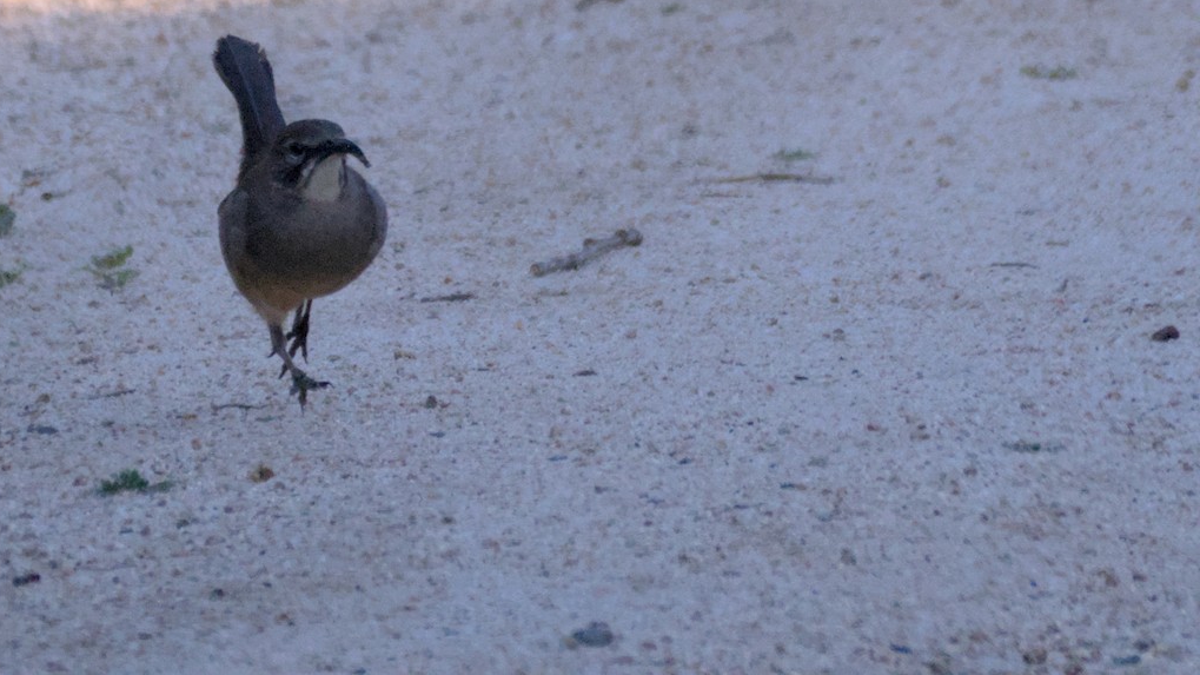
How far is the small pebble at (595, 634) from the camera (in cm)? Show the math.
Edges: (570, 636), (615, 636)
Physical size ≈ 8.1 cm
Apparent size = 615 - 570 = 45 px
Focal length ≈ 3750 px
Distance from the camera = focal length × physical size / apparent size = 3750 × 8.1 / 45 = 675.0 cm
